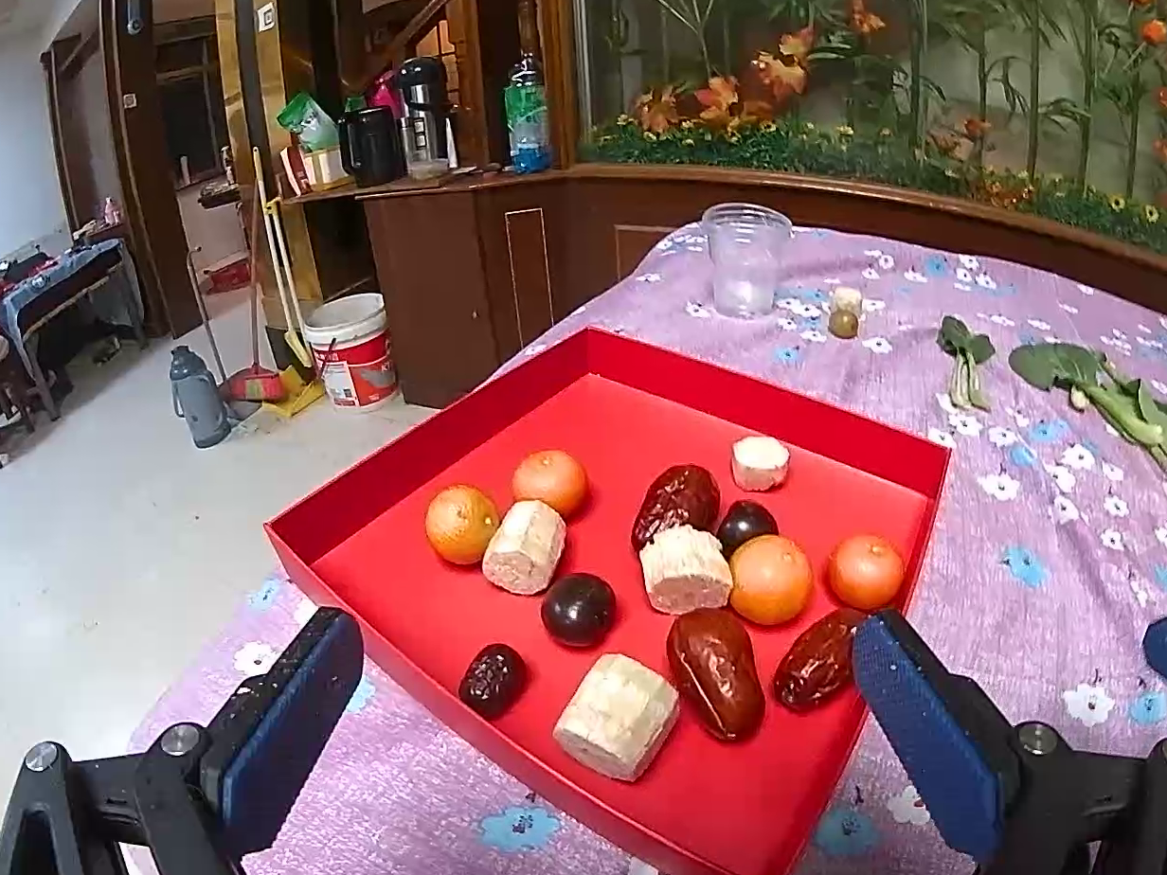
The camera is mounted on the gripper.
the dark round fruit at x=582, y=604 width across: 1 inch
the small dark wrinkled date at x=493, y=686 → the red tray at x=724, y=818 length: 3 inches
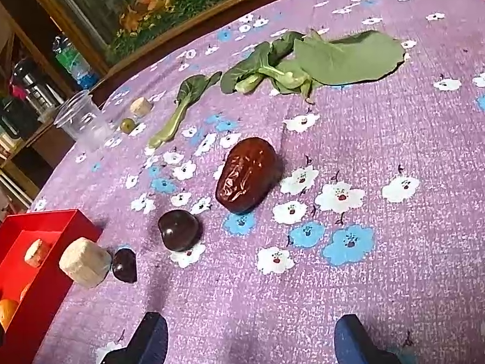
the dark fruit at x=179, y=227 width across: 1 inch
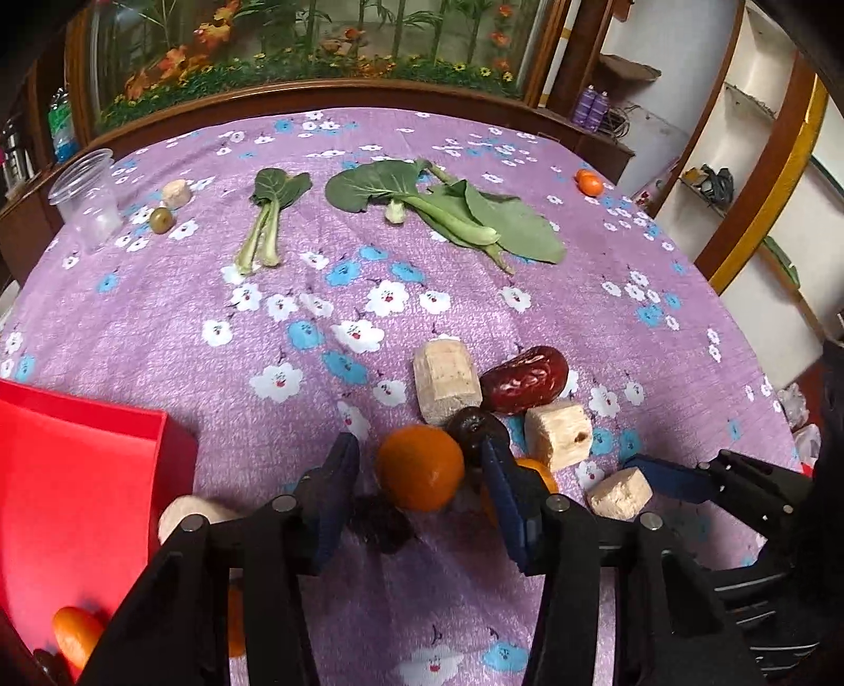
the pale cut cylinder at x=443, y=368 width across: 1 inch
